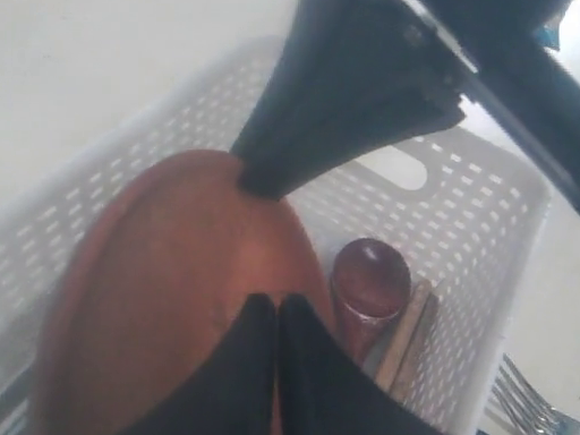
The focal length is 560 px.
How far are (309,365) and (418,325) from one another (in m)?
0.203

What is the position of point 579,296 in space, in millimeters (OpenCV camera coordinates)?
(163, 44, 321)

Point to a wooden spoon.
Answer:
(370,278)

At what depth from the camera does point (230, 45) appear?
1.369ft

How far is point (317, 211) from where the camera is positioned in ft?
1.039

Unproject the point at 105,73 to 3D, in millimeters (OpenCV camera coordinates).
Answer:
(-125, -98, 374)

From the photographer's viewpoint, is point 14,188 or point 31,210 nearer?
point 31,210

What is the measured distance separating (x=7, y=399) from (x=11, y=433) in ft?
0.047

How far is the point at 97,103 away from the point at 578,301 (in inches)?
12.20

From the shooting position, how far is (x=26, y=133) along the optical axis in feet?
1.074

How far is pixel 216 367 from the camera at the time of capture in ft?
0.276

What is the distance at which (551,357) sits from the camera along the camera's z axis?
0.292 m

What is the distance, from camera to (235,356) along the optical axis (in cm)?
8.8

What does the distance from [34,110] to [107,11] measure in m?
0.122

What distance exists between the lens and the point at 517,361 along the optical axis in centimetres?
28.7

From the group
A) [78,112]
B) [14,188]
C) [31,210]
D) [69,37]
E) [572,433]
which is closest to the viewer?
[31,210]

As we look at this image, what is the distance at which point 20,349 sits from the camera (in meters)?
0.246

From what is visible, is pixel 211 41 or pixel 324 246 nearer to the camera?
pixel 324 246
